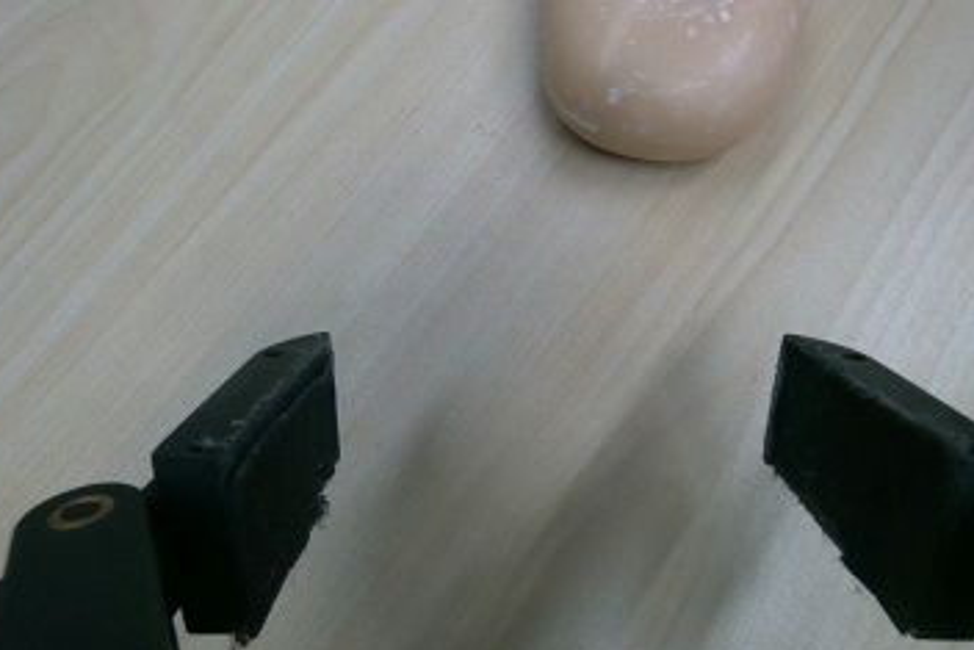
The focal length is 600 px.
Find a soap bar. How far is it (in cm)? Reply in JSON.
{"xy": [668, 70], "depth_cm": 11.8}
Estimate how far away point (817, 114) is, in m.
0.142
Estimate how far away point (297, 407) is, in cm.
8.0
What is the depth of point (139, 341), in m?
0.136
